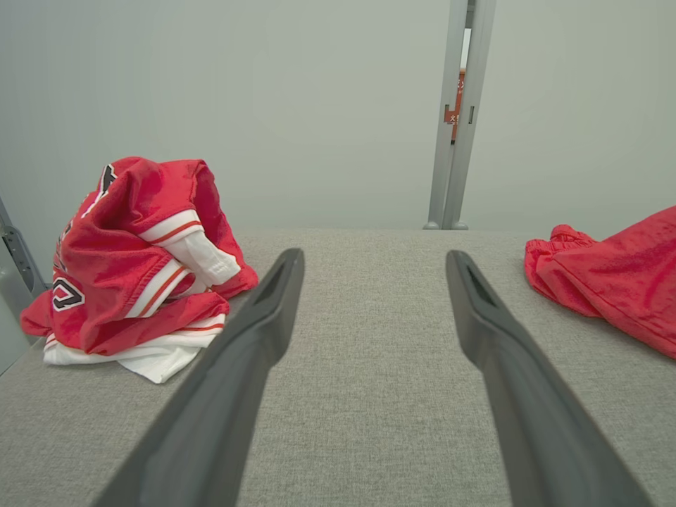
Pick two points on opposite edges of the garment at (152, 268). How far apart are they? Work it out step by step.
Physical size: about 18.8 cm
Opposite edges: (89, 363), (213, 177)
Size in the image = sqrt((213 - 89)^2 + (363 - 177)^2) = 224 px
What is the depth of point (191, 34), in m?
0.621
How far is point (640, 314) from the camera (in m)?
0.267
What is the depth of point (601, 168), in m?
0.766
